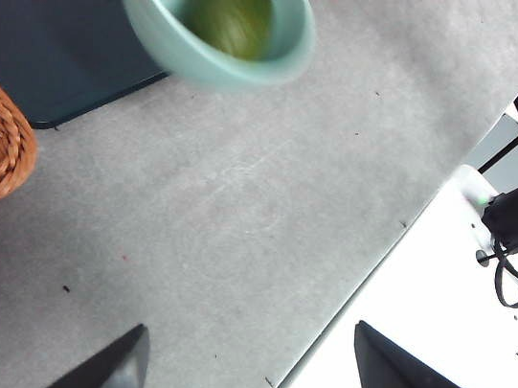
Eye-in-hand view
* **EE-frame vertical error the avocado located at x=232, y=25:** Up 0.095 metres
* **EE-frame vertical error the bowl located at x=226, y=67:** Up 0.071 metres
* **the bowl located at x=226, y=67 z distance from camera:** 0.233 metres
